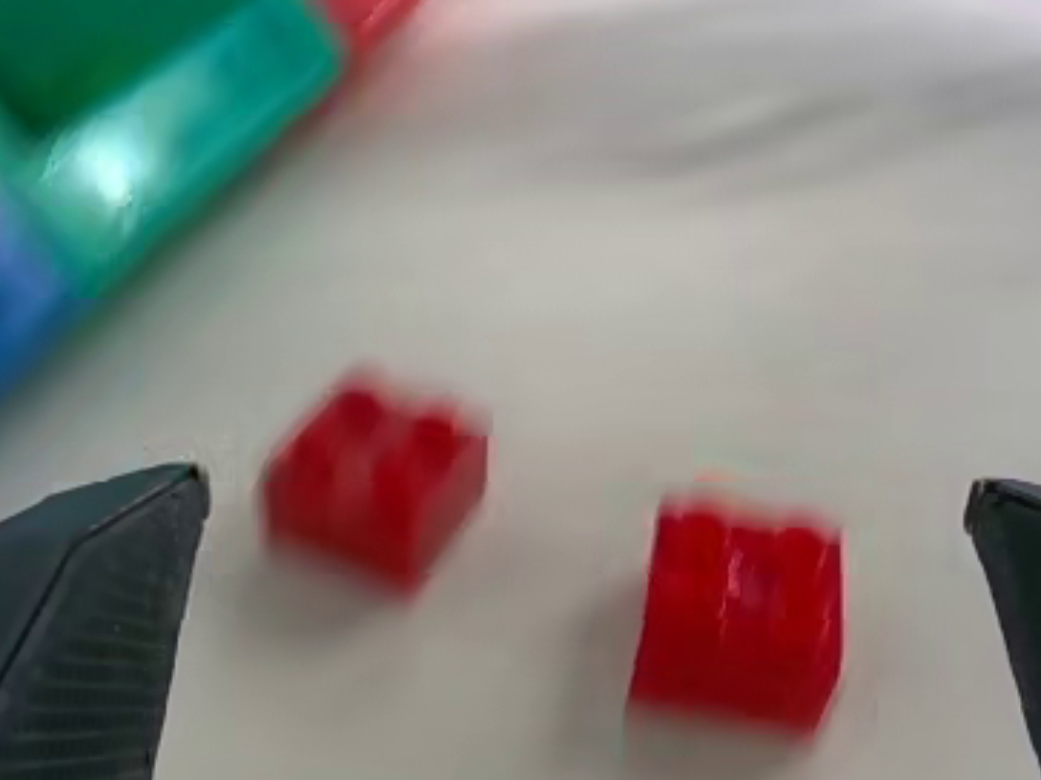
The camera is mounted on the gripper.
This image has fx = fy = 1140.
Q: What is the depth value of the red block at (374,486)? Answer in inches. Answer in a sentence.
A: It's about 7.9 in away.
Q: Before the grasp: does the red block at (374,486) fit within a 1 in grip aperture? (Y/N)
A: N
